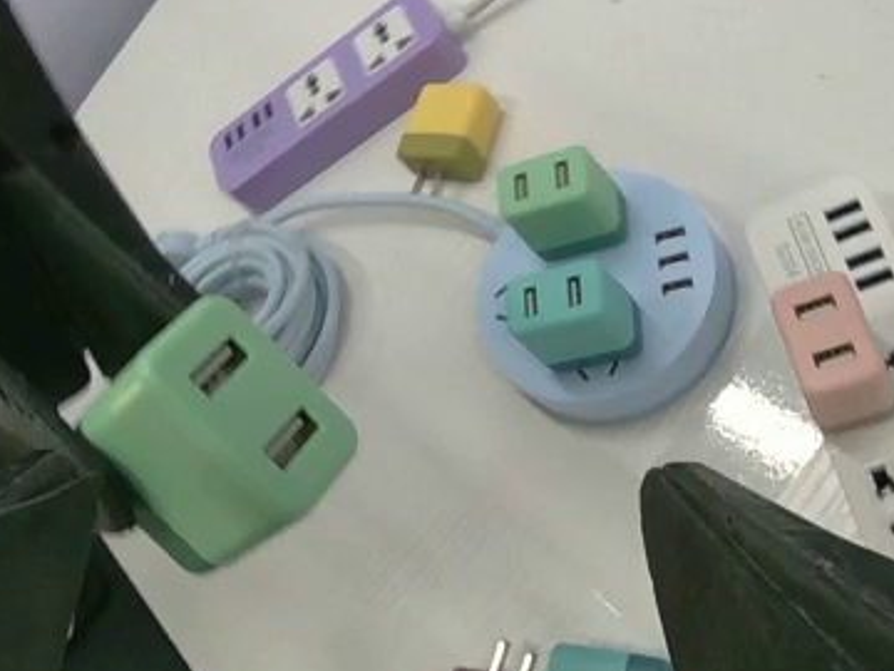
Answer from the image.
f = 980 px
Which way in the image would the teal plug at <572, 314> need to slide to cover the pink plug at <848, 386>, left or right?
right
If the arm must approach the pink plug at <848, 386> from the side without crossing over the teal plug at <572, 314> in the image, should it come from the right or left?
right
